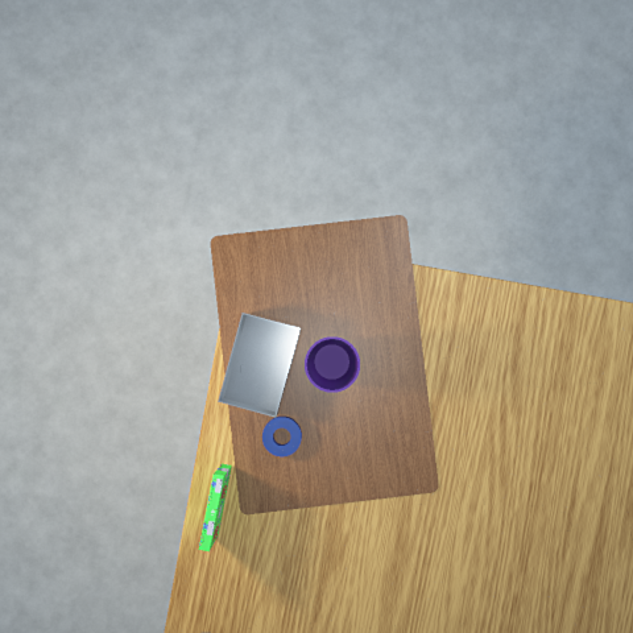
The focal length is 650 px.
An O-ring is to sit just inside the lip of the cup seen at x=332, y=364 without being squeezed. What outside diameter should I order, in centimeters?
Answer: 8.4
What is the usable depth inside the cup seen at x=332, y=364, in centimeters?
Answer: 10.4
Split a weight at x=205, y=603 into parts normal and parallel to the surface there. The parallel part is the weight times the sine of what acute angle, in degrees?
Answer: 0
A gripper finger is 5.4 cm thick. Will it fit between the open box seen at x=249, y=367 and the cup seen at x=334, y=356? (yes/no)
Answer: No
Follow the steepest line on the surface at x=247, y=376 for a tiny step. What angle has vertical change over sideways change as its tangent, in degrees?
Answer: 0
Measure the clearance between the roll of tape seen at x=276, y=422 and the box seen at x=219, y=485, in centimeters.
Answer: 7.1
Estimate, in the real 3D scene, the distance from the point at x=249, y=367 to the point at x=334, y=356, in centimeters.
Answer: 15.4
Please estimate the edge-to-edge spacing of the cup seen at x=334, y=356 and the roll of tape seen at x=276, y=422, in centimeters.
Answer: 8.6
